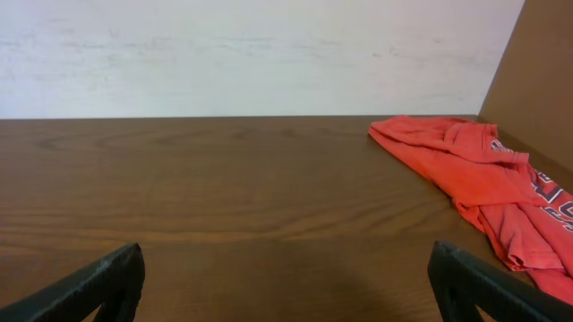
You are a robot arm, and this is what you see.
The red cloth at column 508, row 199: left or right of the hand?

right

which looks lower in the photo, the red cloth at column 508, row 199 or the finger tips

the finger tips

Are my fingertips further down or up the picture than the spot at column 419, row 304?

up

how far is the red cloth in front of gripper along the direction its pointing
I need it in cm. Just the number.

25

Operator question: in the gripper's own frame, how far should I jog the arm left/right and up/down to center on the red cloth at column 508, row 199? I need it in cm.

right by 30 and down by 14

